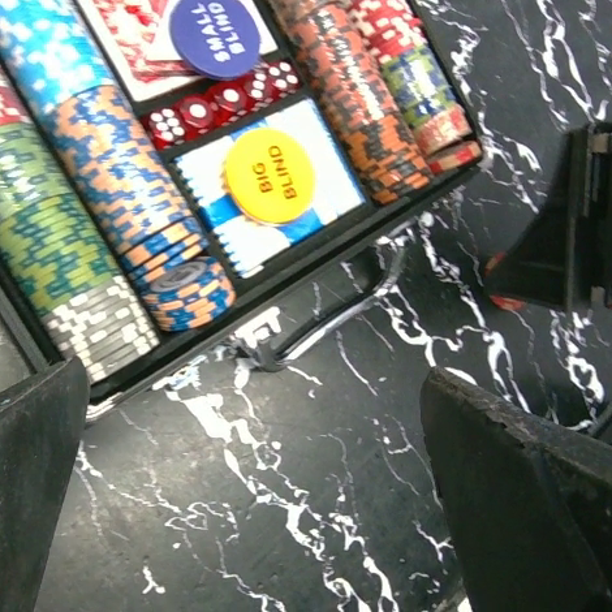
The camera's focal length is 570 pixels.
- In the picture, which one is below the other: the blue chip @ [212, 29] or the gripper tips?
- the gripper tips
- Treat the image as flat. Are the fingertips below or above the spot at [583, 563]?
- above
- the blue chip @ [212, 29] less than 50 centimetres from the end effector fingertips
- yes
